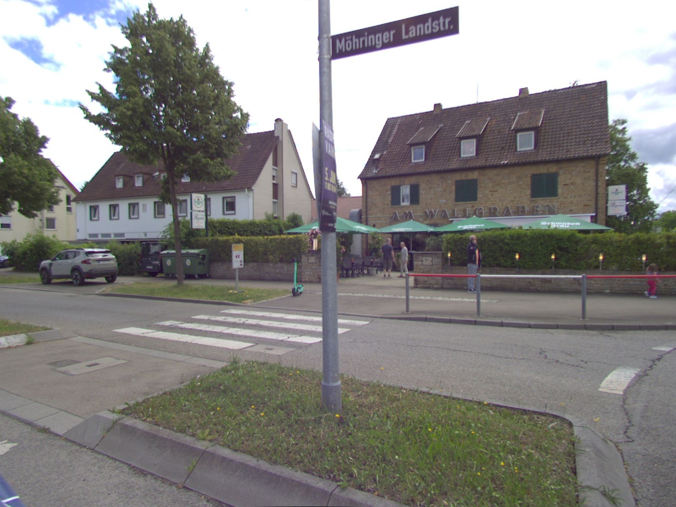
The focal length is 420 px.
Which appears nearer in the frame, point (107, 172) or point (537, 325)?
point (537, 325)

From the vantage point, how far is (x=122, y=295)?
1416 cm

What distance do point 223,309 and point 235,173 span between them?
7.85 metres

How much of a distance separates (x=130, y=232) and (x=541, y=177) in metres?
33.3

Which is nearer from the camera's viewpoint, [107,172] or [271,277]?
[271,277]

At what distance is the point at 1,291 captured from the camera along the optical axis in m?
16.3

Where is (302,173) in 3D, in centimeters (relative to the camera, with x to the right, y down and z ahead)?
(-340, -731, 3943)

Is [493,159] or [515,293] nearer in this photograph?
[515,293]

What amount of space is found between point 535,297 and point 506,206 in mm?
15923

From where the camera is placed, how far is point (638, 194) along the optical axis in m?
40.8

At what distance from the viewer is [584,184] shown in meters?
25.0

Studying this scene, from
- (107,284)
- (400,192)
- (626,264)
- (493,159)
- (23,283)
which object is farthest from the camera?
(400,192)

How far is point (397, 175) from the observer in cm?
3031

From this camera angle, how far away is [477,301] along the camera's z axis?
1167 centimetres

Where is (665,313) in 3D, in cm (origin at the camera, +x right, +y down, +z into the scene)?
(715, 127, 975)

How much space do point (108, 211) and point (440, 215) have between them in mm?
30090

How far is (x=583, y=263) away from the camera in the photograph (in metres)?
13.4

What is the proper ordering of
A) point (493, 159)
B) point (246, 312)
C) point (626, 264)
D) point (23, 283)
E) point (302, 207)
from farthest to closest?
1. point (302, 207)
2. point (493, 159)
3. point (23, 283)
4. point (626, 264)
5. point (246, 312)

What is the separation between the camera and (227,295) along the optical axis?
43.1 feet

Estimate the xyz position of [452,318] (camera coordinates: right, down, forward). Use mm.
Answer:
(2416, 1339, 9146)

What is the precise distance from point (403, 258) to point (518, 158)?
11.5 metres

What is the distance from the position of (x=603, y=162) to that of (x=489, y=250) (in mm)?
14580

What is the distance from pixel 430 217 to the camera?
29.3 metres
